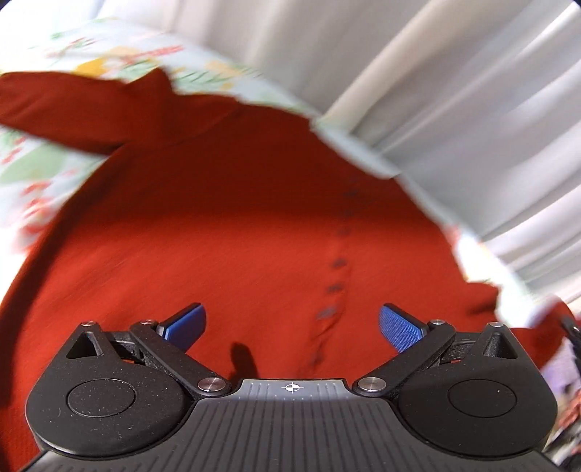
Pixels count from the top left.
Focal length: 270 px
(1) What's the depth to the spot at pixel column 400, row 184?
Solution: 511 mm
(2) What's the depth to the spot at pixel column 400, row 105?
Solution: 388 mm
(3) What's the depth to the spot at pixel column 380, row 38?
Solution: 315 mm
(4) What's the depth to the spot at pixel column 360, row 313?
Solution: 289 mm
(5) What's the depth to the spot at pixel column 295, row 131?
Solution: 416 mm
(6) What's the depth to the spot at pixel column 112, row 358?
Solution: 63 mm
